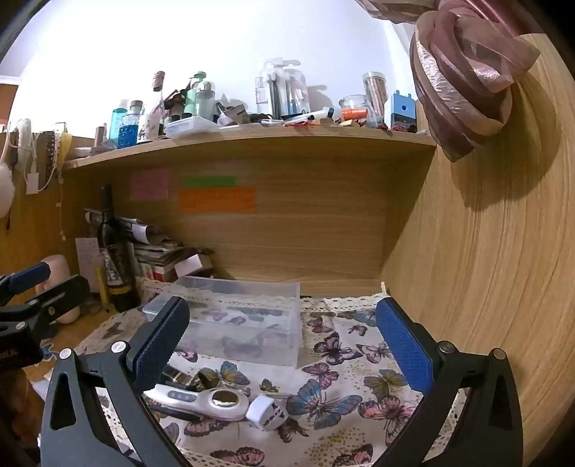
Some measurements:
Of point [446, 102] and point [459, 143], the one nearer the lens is point [446, 102].
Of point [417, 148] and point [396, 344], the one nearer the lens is point [396, 344].
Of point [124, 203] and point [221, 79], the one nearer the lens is point [221, 79].
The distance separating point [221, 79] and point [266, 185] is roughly 12.8 inches.
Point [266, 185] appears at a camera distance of 20.0 inches.
